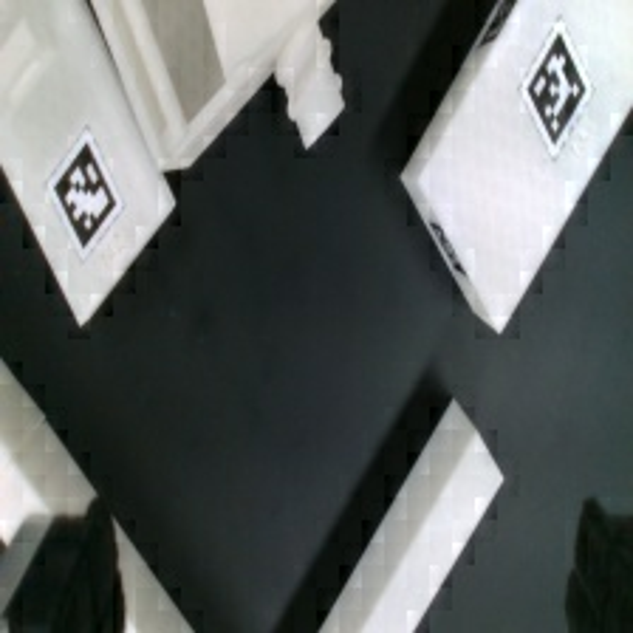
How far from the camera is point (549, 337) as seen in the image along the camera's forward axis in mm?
249

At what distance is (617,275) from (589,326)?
0.072 ft

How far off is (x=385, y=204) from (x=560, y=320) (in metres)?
0.106

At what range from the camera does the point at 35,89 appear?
0.203 m

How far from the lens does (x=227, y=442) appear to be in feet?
0.784

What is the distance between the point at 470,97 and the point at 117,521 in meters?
0.214

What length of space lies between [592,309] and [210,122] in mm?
211

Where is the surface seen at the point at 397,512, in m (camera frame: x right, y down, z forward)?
(0.041, 0.062, 0.243)

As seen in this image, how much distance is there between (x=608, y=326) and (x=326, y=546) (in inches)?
6.82

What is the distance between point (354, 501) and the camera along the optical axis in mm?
249

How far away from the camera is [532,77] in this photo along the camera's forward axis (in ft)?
0.659

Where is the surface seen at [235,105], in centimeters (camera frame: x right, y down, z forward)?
(-3.7, -5.0, 19.4)

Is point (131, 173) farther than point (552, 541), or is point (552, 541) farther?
point (552, 541)

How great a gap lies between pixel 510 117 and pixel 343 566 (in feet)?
0.516

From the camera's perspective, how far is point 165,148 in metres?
0.168

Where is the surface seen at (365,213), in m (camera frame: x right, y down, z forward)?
(0.023, -0.029, 0.232)

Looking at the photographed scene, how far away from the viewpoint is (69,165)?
0.208 m

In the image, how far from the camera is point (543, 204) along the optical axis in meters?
0.207

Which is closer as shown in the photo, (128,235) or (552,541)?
(128,235)

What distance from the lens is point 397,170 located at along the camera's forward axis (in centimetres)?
23.1
